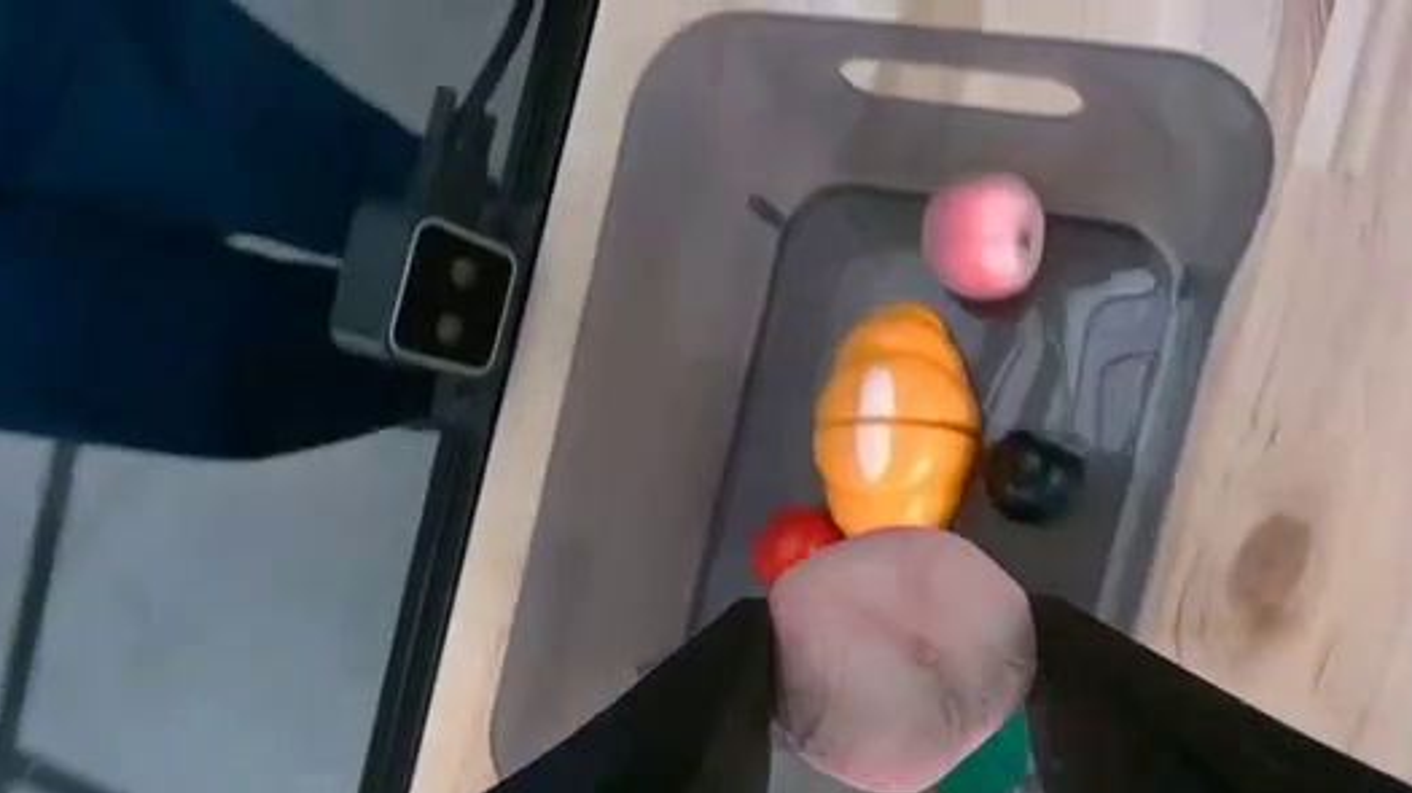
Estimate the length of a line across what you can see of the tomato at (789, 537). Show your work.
True span: about 2.6 cm
Endpoints: (751, 561), (826, 515)
Span in pixels = sqrt((826 - 751)^2 + (561 - 515)^2) = 88 px
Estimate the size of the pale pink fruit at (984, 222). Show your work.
True span: about 3.2 cm
Endpoints: (984, 176), (984, 299)
Span in pixels = 299 - 176 = 123 px
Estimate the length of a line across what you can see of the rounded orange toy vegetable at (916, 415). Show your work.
True span: about 4.5 cm
Endpoints: (814, 428), (977, 408)
Span in pixels = sqrt((977 - 814)^2 + (428 - 408)^2) = 164 px
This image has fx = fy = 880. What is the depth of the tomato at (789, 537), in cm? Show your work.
Distance = focal length * true span / span in pixels = 880 * 2.6 / 88 = 26.0 cm
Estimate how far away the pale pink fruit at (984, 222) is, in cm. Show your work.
Distance = focal length * true span / span in pixels = 880 * 3.2 / 123 = 22.9 cm
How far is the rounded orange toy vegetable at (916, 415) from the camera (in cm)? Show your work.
Distance = focal length * true span / span in pixels = 880 * 4.5 / 164 = 24.1 cm
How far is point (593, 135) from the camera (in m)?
0.301
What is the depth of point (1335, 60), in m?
0.234
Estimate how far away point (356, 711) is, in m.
1.249
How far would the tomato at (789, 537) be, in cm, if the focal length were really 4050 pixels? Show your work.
Distance = focal length * true span / span in pixels = 4050 * 2.6 / 88 = 119.7 cm
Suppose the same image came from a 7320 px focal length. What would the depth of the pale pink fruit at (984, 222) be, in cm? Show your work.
Distance = focal length * true span / span in pixels = 7320 * 3.2 / 123 = 190.4 cm
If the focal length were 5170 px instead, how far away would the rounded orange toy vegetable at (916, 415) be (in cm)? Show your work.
Distance = focal length * true span / span in pixels = 5170 * 4.5 / 164 = 141.9 cm
